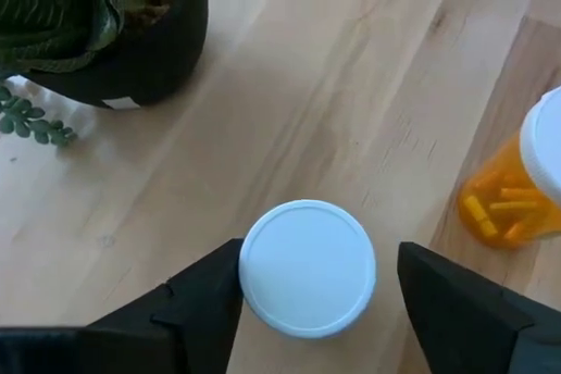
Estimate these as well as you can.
Turning the photo 90 degrees so its right edge becomes the bottom, would the plant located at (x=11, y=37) be below or above the gripper? Answer in JSON. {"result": "above"}
If the gripper moved a little to the right in this view, would it get closer to the plant? Answer in JSON. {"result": "no"}
If the two objects switched spots, which would shift right in the camera's view, the pill bottle located at (x=555, y=188) or the white bottle cap located at (x=308, y=265)? Answer in JSON. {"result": "the white bottle cap"}
Suppose the white bottle cap located at (x=308, y=265) and the pill bottle located at (x=555, y=188) swapped spots. In the image, which side of the white bottle cap located at (x=308, y=265) would the pill bottle located at (x=555, y=188) then be on: right or left? Answer in JSON. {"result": "left"}
If y counts upward from the bottom of the image, does max(y of the pill bottle located at (x=555, y=188), y of the plant) equal the y of the pill bottle located at (x=555, y=188)? Answer in JSON. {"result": "no"}
